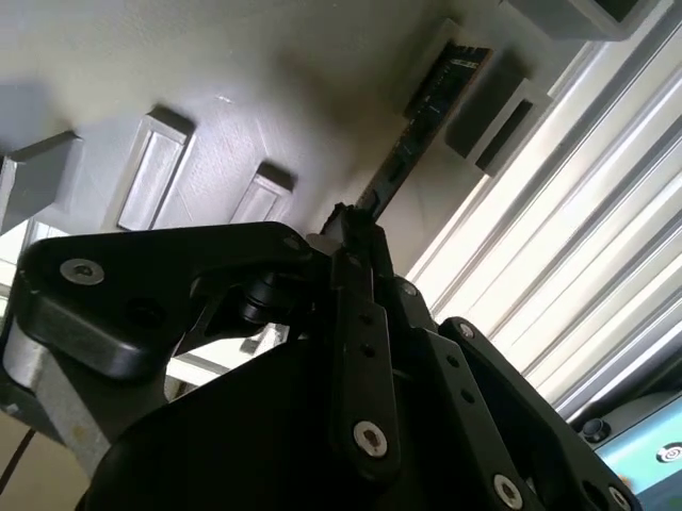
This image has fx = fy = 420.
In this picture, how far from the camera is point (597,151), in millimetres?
Estimated at 196 millimetres.

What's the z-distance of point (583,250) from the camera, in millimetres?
Looks like 221 millimetres.

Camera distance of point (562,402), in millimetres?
277 millimetres.

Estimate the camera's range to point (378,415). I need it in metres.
I'd estimate 0.068 metres.

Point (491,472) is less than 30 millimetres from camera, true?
No.

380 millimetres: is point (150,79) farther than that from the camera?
No.

